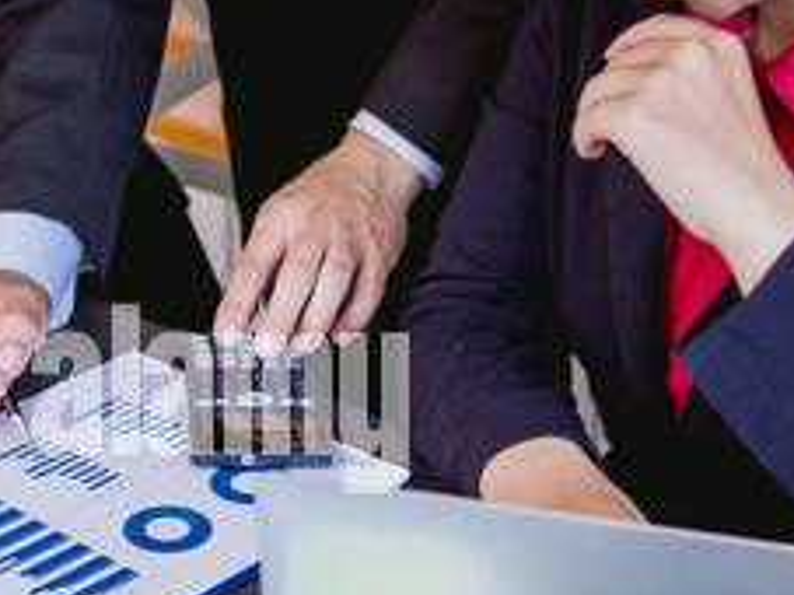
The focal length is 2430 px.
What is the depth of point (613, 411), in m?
1.36
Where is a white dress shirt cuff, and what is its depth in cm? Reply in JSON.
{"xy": [33, 253], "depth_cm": 141.9}
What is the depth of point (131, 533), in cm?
118.6
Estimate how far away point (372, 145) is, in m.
1.48
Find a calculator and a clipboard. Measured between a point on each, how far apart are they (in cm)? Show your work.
Calculator: at (257, 407), depth ≈ 128.2 cm
Clipboard: at (22, 544), depth ≈ 117.4 cm
Gap in the image plane ≈ 13.3 cm
Depth gap = 128.2 - 117.4 = 10.8 cm
Distance = √(gap in the image plane² + depth gap²) = √(13.3² + 10.8²) = 17.1 cm
